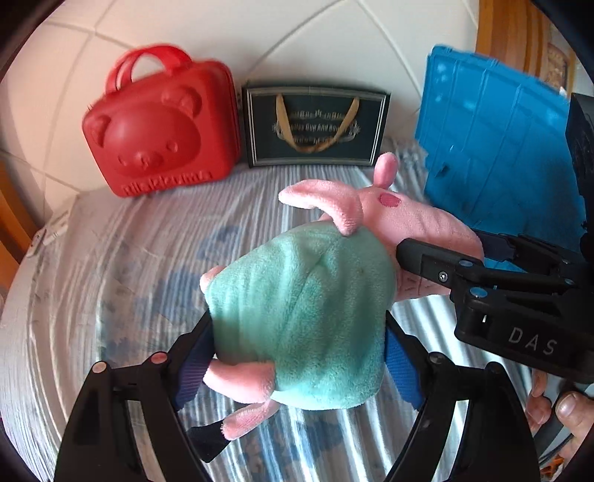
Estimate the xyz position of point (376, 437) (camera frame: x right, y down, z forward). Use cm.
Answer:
(8.0, 18.5, 15.6)

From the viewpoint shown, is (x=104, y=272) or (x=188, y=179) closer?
(x=104, y=272)

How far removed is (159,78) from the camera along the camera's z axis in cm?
22.3

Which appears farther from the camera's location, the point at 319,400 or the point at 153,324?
the point at 153,324

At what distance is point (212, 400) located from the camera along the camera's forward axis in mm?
182

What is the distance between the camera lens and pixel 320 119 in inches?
14.30

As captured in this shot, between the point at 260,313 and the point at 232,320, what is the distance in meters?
0.014

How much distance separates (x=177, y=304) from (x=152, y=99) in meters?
0.299

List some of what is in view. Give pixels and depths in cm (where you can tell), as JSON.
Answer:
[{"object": "plush pig", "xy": [304, 314], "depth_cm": 9.2}, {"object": "red bear-faced case", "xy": [159, 126], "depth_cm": 26.5}, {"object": "blue plastic crate", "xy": [494, 140]}, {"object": "striped sheet", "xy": [111, 278], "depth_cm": 26.7}, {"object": "dark green gift bag", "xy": [315, 126], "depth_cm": 37.5}]

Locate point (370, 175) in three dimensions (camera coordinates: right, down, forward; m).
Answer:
(0.152, -0.149, 0.424)

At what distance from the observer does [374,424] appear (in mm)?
166

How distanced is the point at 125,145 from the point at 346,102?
39.0 cm

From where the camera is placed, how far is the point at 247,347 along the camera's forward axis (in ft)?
0.308

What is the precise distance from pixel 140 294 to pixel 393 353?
30.5 centimetres

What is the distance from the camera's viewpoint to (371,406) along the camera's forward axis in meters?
0.179

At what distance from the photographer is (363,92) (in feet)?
1.067

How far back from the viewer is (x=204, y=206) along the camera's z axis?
367mm

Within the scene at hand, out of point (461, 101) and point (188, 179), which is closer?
point (461, 101)
